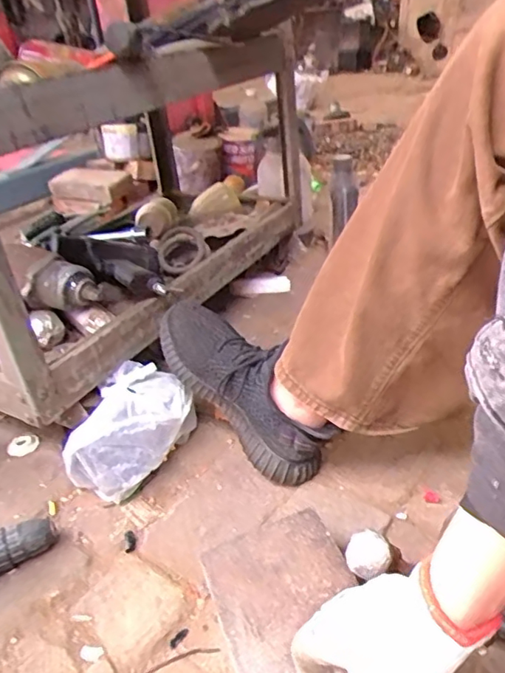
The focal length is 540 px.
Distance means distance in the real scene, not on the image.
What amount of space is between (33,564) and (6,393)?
19.1 centimetres

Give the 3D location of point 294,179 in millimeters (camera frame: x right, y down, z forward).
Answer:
(84, -312, 1070)

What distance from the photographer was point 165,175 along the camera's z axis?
1.289 meters

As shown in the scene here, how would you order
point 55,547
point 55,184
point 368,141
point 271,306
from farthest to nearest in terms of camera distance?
point 368,141, point 55,184, point 271,306, point 55,547

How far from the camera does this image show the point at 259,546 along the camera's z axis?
19.41 inches

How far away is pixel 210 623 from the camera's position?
49.4 centimetres

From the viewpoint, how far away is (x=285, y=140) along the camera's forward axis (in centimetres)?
106.2

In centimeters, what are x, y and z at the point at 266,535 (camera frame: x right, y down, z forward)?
(1.3, 18.6, 50.4)

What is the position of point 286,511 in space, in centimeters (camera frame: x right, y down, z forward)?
(3.7, 19.5, 59.8)

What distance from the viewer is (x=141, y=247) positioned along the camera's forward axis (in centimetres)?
86.4

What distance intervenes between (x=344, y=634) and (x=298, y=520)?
159 mm

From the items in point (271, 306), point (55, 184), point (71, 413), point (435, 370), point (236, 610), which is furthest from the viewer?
point (55, 184)

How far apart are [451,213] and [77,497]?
1.675 ft

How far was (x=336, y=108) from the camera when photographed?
2.397 m

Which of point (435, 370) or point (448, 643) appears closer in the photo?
point (448, 643)

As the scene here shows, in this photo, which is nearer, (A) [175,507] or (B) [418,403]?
(B) [418,403]

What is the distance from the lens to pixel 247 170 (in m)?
1.654

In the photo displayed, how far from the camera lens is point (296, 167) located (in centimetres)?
107.6

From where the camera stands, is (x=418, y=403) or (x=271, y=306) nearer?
(x=418, y=403)

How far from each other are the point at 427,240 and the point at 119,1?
7.192 ft

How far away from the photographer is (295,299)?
1.081 m

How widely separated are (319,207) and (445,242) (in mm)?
1104

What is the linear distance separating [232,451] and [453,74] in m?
0.473
